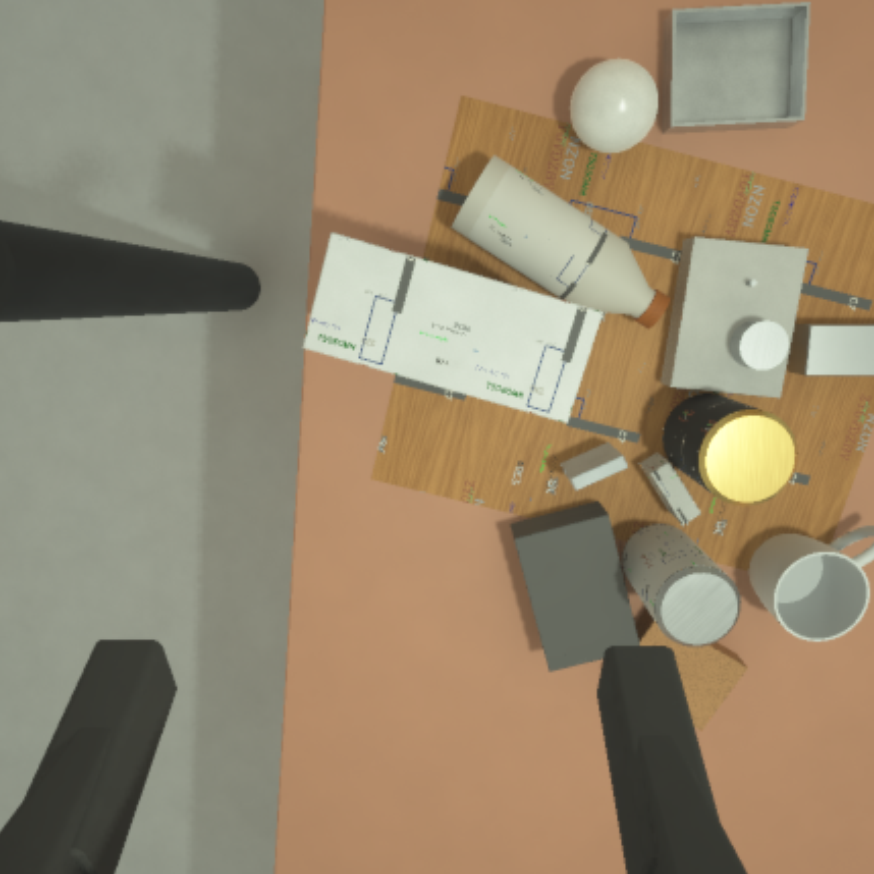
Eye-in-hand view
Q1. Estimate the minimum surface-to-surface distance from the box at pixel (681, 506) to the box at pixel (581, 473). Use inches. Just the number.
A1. 1

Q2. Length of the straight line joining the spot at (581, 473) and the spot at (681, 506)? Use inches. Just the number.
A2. 4

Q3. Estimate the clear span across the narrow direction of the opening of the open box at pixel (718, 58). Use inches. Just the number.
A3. 3

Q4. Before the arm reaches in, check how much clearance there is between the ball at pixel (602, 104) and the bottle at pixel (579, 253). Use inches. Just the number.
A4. 2

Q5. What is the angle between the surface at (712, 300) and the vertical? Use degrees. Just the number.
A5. 90

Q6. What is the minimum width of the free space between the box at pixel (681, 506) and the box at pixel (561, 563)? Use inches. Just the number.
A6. 2

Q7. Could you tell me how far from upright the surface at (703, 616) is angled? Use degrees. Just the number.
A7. 90

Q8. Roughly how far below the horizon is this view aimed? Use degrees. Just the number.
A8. 80

